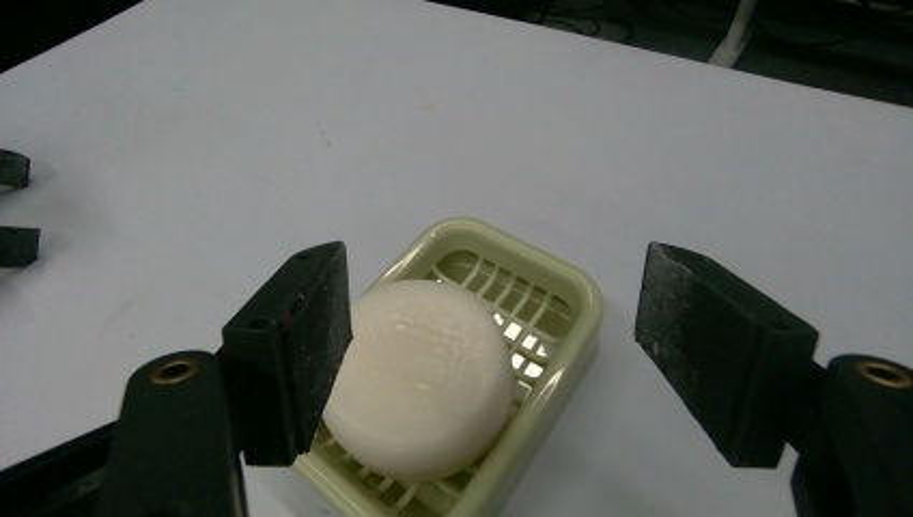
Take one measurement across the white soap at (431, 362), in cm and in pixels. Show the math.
Actual size ≈ 6.4 cm
Edge pixels: (399, 479), (452, 286)
Size in the image = sqrt((452 - 399)^2 + (479 - 286)^2) = 200 px
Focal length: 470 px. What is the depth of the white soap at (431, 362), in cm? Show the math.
Depth = focal length * actual size / size in the image = 470 * 6.4 / 200 = 15.0 cm
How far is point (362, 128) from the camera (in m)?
0.309
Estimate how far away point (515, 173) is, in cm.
26.9
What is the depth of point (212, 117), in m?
0.336
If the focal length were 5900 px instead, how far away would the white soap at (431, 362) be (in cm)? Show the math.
Depth = focal length * actual size / size in the image = 5900 * 6.4 / 200 = 188.8 cm
